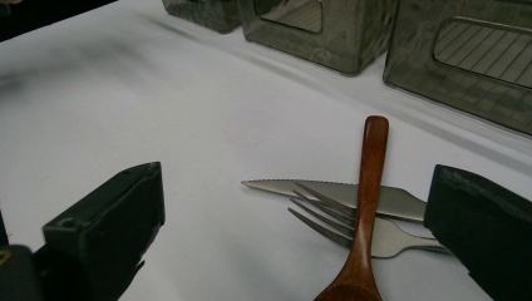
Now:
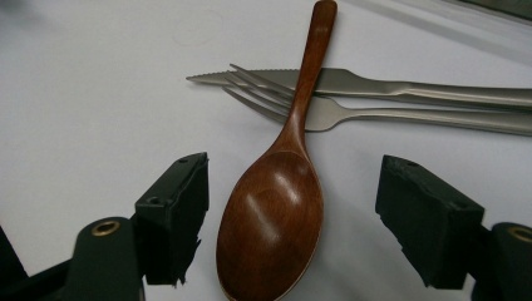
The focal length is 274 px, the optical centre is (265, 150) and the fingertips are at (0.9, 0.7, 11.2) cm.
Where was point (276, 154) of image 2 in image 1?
[343, 287]
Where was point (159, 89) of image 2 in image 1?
[213, 190]
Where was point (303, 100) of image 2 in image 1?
[367, 225]
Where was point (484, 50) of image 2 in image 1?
out of view
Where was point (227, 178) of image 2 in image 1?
out of view
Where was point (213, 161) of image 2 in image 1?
[271, 280]
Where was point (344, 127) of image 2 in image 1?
[408, 256]
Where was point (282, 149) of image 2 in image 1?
[350, 282]
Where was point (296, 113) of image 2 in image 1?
[363, 241]
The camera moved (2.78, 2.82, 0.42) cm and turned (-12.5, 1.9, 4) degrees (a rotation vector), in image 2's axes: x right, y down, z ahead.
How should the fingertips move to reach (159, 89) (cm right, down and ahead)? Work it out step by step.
Same point in image 1: (213, 190)
Lens distortion: small
With the camera's turn undone = (213, 190) rotated by (12.5, -1.9, -4) degrees = (205, 134)
Disparity in x = 205 - 159 = 46 px
Pixels from centre = 205 - 265 = -60 px
Depth = (focal length * move right - pixels from centre * move ahead) / disparity = (274 * 2.78 - (-60) * 0.42) / 46 = (761.72 - (-25.2)) / 46 = 786.92 / 46 = 17.1 cm
Right of the camera = (x - centre x) * depth / focal length = (159 - 265) * 17.1 / 274 = -6.6 cm
Down from the camera = (y - centre y) * depth / focal length = (89 - 150) * 17.1 / 274 = -3.8 cm
Offset = (right, down, depth) - fingertips = (-6.6, -3.8, 17.1) - (0.9, 0.7, 11.2) = (-7.5, -4.5, 5.9) cm
Between the fingers? no
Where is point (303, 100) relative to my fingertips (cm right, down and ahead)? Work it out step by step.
Same point in image 1: (367, 225)
Lens distortion: small
With the camera's turn undone = (367, 225) rotated by (12.5, -1.9, -4) degrees = (356, 156)
Disparity in y = 156 - 100 = 56 px
Pixels from centre = 156 - 150 = 6 px
Depth = (focal length * move down - pixels from centre * move ahead) / disparity = (274 * 2.82 - 6 * 0.42) / 56 = (772.68 - 2.52) / 56 = 770.16 / 56 = 13.8 cm
Right of the camera = (x - centre x) * depth / focal length = (303 - 265) * 13.8 / 274 = 1.9 cm
Down from the camera = (y - centre y) * depth / focal length = (100 - 150) * 13.8 / 274 = -2.5 cm
Offset = (right, down, depth) - fingertips = (1.9, -2.5, 13.8) - (0.9, 0.7, 11.2) = (1.0, -3.2, 2.6) cm
Between the fingers? no
